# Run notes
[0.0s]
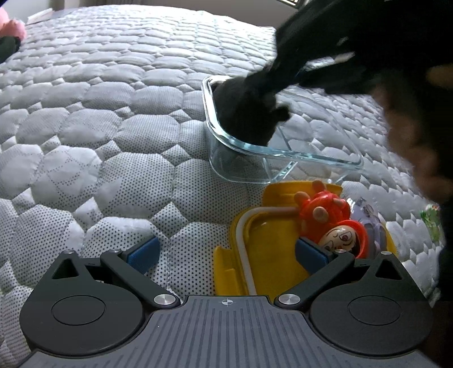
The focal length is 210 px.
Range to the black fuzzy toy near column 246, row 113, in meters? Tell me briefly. Looks like 0.183 metres.
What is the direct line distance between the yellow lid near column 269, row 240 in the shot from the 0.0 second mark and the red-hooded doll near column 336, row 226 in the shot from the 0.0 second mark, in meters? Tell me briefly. Looks like 0.058 metres.
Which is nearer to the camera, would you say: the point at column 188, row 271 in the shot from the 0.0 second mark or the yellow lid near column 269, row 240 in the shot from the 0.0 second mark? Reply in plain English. Looks like the point at column 188, row 271 in the shot from the 0.0 second mark.
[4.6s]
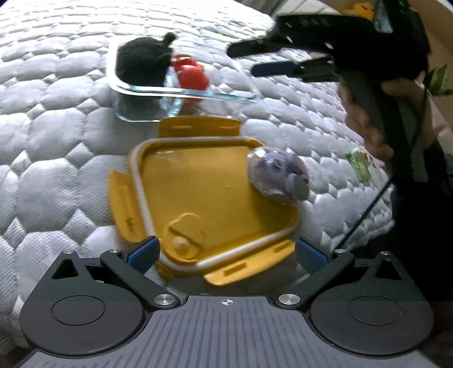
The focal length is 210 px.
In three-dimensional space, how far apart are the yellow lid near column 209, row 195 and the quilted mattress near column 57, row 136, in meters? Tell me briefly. Looks like 0.175 metres.
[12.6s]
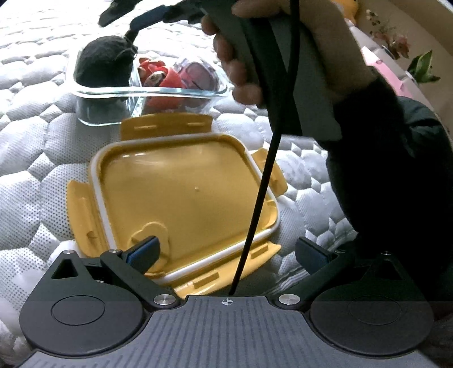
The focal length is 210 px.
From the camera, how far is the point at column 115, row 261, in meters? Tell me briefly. Depth: 0.082 metres.
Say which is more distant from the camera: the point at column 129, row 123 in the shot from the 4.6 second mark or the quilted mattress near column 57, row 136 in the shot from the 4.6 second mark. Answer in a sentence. The point at column 129, row 123 in the shot from the 4.6 second mark is further away.
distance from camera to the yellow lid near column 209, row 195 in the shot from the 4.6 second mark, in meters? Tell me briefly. The depth is 0.210 metres.
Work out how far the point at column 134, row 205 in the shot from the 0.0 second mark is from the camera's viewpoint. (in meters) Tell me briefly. Maybe 0.160 metres.
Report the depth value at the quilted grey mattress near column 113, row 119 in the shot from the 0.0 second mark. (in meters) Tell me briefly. 0.211 metres.
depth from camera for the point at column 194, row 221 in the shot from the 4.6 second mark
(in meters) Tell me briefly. Roughly 0.186 metres.
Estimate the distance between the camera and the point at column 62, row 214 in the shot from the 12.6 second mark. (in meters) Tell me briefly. 0.132 metres.
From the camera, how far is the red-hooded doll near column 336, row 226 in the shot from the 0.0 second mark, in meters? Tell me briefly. The depth is 0.151 metres.
